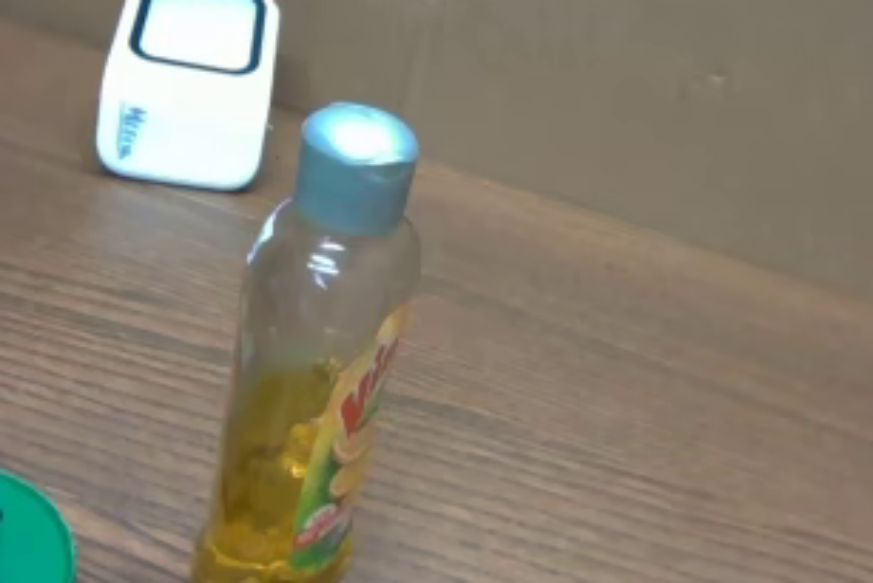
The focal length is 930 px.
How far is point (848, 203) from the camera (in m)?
0.603
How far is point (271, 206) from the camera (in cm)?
53.0
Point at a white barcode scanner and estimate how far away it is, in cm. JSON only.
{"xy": [189, 72], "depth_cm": 51.0}
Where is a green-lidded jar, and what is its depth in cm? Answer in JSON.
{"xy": [38, 558], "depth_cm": 19.4}
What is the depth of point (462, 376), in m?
0.431
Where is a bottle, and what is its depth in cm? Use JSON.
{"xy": [334, 257], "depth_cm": 23.9}
